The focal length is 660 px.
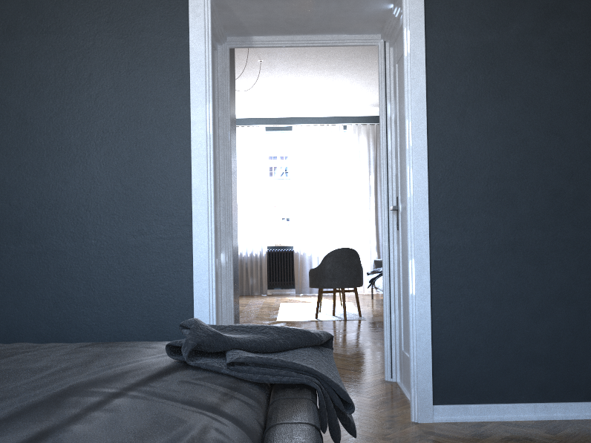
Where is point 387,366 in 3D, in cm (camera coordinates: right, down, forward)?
(59, 93, 421)

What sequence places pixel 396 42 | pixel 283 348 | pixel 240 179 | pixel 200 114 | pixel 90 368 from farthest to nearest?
pixel 240 179
pixel 396 42
pixel 200 114
pixel 283 348
pixel 90 368

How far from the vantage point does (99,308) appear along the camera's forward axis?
3.29 meters

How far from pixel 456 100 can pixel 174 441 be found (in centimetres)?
263

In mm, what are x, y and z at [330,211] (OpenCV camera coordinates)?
(564, -169, 10742)

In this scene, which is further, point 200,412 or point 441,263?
point 441,263

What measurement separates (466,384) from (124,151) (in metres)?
2.07

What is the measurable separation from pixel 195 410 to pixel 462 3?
8.95ft

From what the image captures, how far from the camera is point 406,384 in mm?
3872

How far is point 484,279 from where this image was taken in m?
3.29

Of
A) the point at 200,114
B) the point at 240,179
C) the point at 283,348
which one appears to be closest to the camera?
the point at 283,348

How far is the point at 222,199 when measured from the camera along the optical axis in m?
4.21

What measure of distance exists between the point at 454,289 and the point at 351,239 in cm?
749

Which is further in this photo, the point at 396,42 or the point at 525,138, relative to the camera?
the point at 396,42

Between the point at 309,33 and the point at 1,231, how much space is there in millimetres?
2188

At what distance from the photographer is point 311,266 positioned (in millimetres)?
10761

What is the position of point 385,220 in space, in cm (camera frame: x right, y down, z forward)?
(58, -1, 423)

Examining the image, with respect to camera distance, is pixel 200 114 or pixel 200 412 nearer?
pixel 200 412

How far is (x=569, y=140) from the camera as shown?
3.31 metres

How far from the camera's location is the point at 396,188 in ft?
13.6

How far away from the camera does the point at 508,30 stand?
332 centimetres

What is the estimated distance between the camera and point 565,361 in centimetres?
328

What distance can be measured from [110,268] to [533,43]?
241cm
